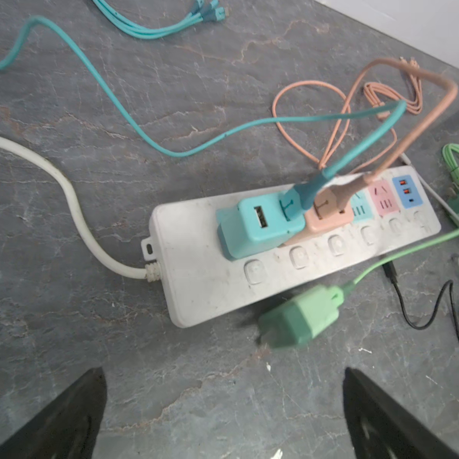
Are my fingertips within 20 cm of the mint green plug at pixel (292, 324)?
yep
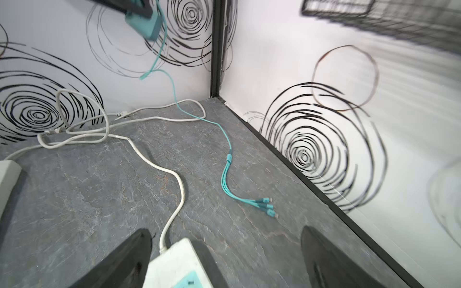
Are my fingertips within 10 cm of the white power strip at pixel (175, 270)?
nope
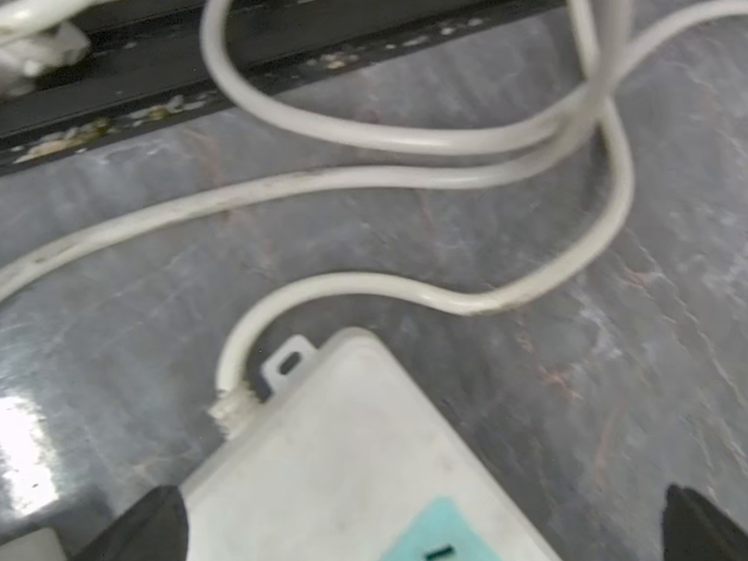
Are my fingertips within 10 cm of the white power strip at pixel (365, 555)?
yep
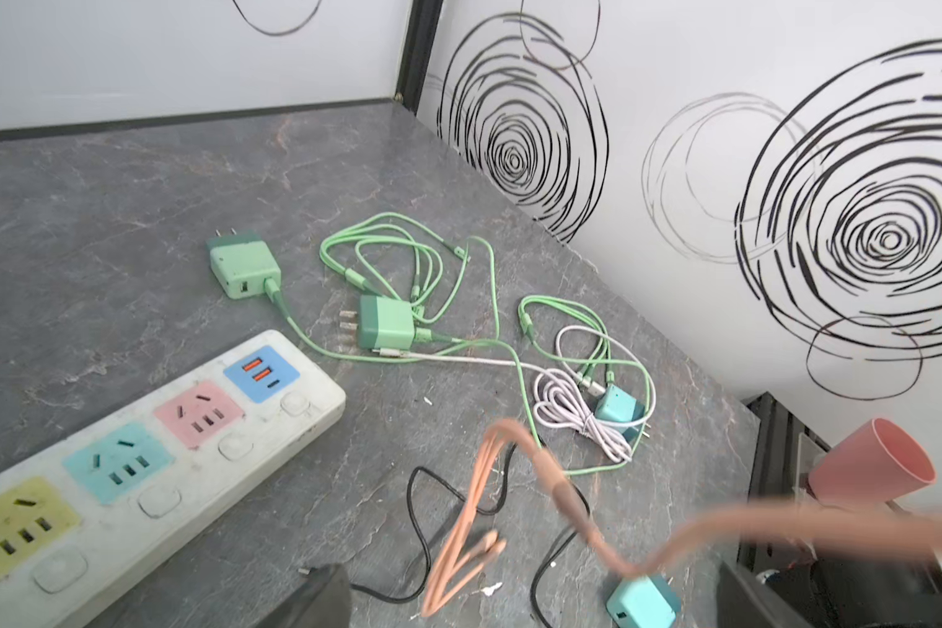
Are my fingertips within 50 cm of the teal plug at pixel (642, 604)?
yep
